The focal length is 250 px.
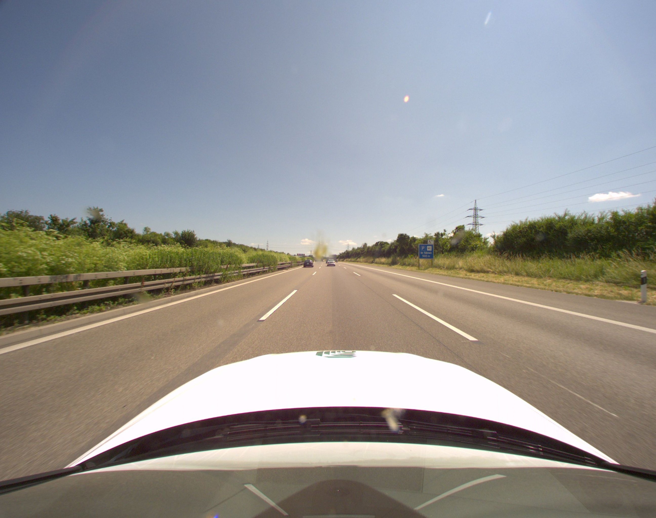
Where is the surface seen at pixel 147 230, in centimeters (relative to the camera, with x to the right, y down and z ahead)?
(-3193, -463, 4238)

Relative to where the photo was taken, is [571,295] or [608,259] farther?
[608,259]

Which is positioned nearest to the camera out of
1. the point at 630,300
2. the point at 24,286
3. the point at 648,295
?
the point at 24,286

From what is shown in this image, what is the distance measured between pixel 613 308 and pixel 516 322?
4252 millimetres

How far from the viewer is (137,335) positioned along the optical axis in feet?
16.8

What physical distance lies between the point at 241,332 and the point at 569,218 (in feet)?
75.1

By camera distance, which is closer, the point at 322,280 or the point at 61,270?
the point at 61,270

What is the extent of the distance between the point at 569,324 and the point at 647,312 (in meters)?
3.39

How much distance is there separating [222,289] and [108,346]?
346 inches

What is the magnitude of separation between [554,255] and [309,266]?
33.8 m

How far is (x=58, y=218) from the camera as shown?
29.0m

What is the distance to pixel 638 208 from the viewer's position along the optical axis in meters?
13.3

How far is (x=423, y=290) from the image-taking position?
1180cm

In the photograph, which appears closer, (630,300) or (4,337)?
(4,337)

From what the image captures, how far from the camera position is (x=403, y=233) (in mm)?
51184

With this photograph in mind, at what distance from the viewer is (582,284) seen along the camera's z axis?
12844 mm

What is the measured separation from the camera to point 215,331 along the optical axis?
5377mm

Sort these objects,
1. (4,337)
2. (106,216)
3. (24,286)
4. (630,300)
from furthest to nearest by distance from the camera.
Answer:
1. (106,216)
2. (630,300)
3. (24,286)
4. (4,337)

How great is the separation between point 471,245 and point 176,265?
96.4ft

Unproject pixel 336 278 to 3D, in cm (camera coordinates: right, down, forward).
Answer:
(28, 164, 1936)

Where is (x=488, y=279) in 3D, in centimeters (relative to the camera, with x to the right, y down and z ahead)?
(1066, 150, 1682)

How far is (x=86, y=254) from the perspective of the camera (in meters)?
6.89

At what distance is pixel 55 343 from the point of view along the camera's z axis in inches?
181
